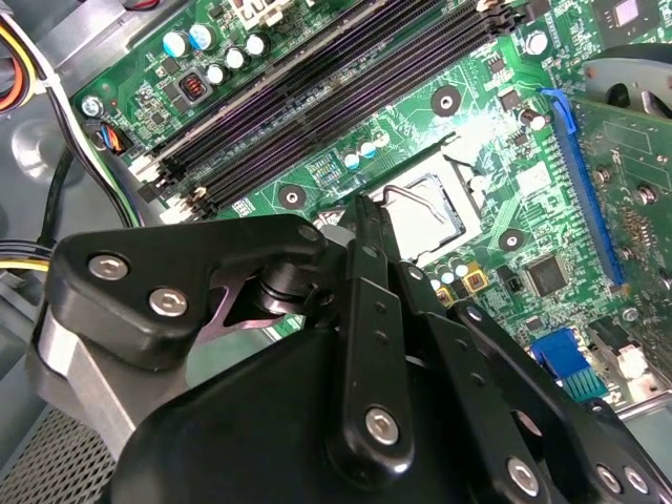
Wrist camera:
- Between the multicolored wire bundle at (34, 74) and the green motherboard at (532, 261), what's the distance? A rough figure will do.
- Approximately 9 inches.
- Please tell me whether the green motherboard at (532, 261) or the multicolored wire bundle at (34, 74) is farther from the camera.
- The green motherboard.
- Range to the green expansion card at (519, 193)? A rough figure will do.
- Approximately 7 inches.
